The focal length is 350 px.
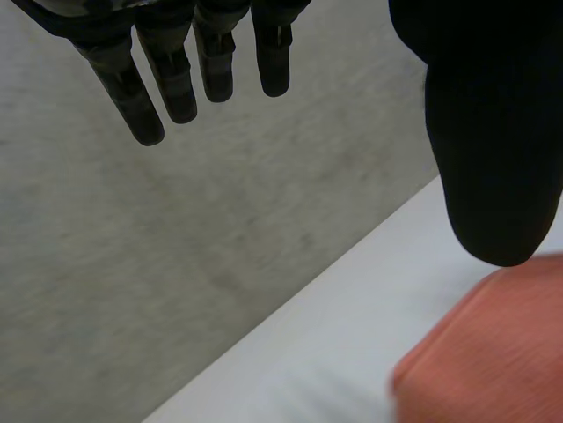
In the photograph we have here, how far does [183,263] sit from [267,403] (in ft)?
0.99

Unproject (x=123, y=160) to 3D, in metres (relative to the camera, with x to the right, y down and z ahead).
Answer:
(-0.274, -0.092, 0.593)

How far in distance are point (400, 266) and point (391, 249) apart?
89 mm

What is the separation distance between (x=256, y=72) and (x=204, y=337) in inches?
20.62

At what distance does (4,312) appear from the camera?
0.51m

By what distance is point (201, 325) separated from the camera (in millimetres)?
609

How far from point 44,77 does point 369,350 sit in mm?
640

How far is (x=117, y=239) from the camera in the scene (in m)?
0.57

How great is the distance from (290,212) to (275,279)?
0.446ft

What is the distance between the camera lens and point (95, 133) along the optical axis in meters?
0.58

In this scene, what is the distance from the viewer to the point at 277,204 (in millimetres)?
689

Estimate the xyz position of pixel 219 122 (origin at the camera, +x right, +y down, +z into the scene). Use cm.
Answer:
(-12.1, -17.6, 66.4)

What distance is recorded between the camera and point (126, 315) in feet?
1.86

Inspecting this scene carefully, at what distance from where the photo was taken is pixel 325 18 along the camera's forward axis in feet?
2.58

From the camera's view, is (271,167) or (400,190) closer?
(271,167)

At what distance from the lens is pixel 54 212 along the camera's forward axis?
0.55 meters

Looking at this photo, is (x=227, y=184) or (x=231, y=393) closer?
(x=231, y=393)

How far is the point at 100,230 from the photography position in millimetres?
568

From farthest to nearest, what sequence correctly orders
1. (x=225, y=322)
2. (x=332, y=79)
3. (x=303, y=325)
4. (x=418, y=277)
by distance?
(x=332, y=79)
(x=225, y=322)
(x=303, y=325)
(x=418, y=277)

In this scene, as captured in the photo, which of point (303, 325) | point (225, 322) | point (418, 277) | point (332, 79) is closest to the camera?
point (418, 277)

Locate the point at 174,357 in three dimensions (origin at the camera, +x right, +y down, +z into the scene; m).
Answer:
(-0.184, 0.244, 0.587)

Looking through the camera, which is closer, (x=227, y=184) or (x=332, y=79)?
(x=227, y=184)

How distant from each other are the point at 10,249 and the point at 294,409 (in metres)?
0.48
